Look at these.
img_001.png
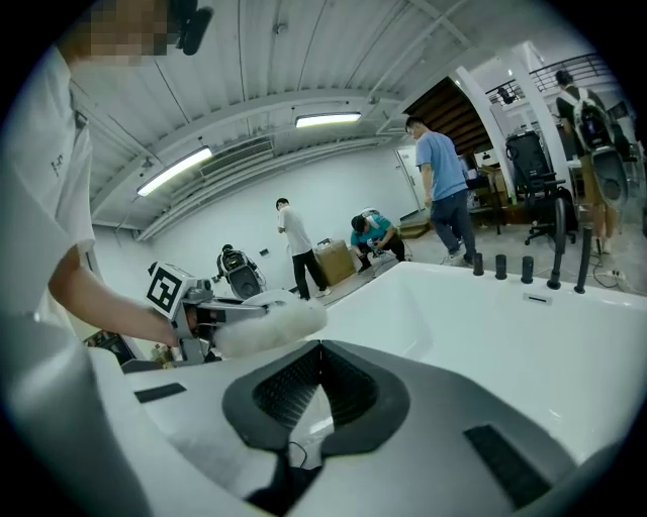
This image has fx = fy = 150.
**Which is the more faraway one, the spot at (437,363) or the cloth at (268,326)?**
spot at (437,363)

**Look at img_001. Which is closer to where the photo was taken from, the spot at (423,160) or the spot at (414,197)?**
spot at (423,160)

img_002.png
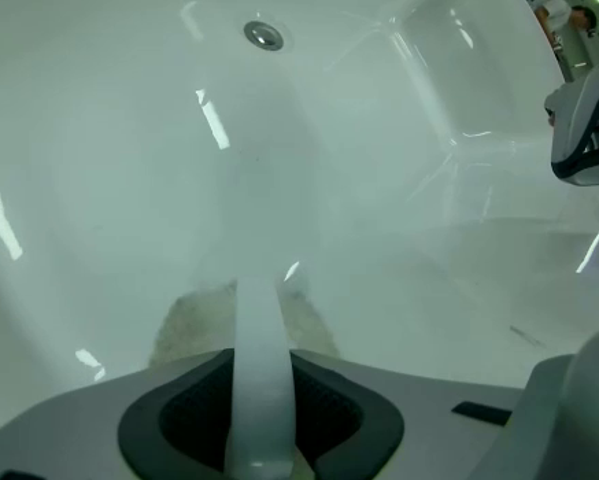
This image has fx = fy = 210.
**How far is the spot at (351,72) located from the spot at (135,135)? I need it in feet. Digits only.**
1.3

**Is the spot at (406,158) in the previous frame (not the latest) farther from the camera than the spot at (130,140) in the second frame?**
yes

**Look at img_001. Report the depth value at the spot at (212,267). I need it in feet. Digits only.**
8.5

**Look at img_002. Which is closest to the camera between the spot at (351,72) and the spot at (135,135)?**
spot at (135,135)

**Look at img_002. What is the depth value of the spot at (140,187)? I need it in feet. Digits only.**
0.5

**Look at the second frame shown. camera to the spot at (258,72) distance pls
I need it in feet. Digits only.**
0.8

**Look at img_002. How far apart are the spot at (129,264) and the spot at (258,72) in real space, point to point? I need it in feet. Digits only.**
0.9

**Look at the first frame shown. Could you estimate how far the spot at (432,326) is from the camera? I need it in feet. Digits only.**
2.3

